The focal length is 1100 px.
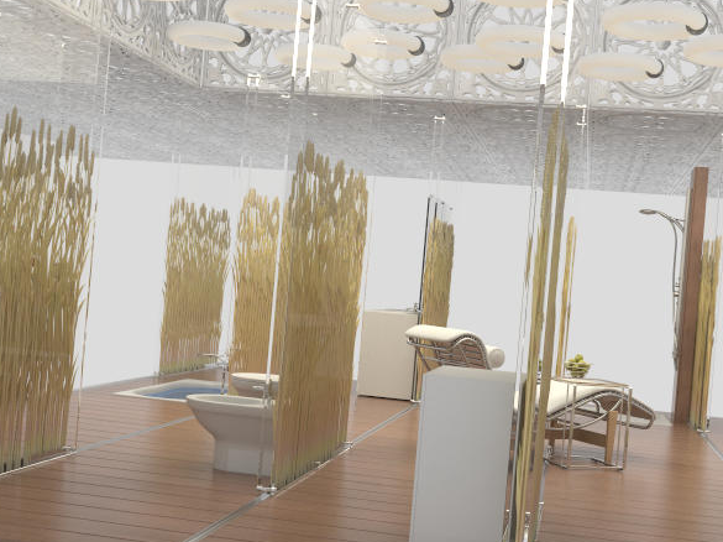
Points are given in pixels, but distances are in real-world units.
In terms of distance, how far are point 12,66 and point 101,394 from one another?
4199 mm

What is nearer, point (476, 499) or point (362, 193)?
point (476, 499)

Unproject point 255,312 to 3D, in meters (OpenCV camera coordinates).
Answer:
(-0.87, 0.34, 8.94)

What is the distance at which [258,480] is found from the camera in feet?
17.2

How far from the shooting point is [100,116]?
19.3 ft

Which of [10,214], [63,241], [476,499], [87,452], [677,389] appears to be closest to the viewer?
[476,499]

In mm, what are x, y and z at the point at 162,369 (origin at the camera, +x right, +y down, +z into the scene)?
(-1893, 935, 10429)

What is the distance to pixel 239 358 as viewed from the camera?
8.61 meters

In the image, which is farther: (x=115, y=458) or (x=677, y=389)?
(x=677, y=389)

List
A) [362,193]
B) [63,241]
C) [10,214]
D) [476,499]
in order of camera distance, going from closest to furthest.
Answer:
[476,499] < [10,214] < [63,241] < [362,193]

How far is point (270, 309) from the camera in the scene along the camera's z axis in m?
9.36

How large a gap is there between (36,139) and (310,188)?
4.37 ft

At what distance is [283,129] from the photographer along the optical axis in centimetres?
932

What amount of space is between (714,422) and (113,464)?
6.75 m

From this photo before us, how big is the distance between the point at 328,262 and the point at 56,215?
4.69ft

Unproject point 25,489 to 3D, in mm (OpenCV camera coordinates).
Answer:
(-1510, 980, 4923)

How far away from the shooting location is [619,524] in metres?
5.26

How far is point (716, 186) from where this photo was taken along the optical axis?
378 inches

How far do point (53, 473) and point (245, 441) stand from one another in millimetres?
995

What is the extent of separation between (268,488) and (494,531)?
151cm

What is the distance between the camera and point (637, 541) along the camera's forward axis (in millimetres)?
4906

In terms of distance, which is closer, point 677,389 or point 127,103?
point 677,389

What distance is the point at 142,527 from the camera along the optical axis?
14.4 feet
